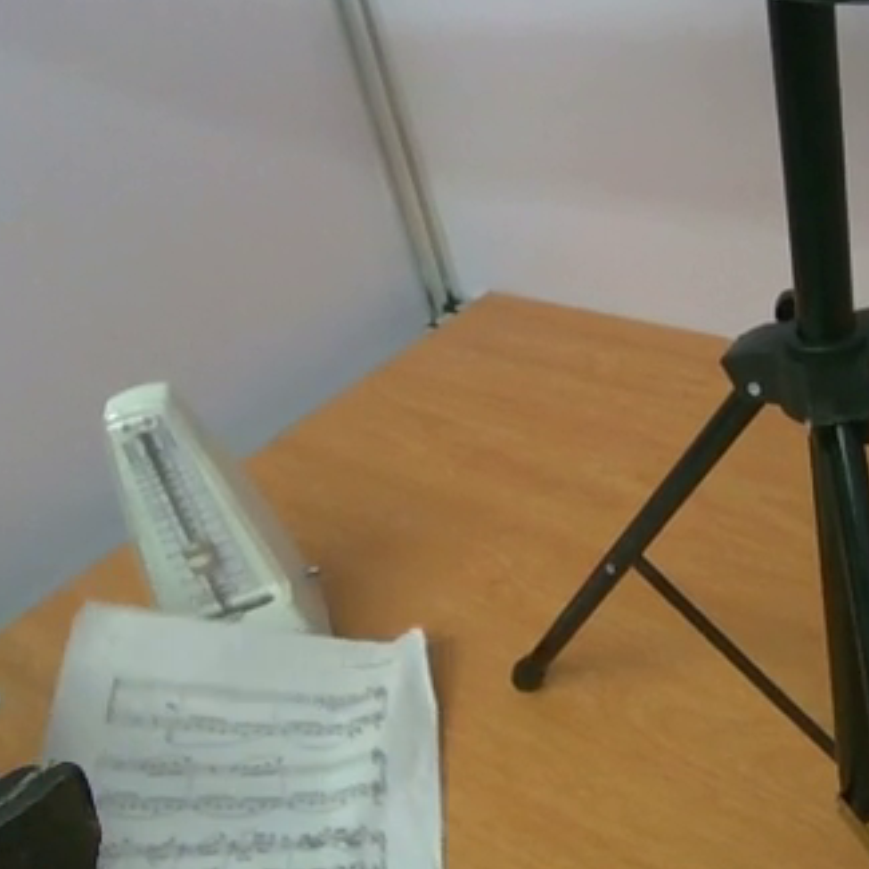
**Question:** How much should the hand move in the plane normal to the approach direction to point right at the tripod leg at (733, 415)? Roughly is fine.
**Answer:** right 0.06 m, down 0.09 m

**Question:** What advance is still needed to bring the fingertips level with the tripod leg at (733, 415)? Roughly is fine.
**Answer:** approx. 0.28 m

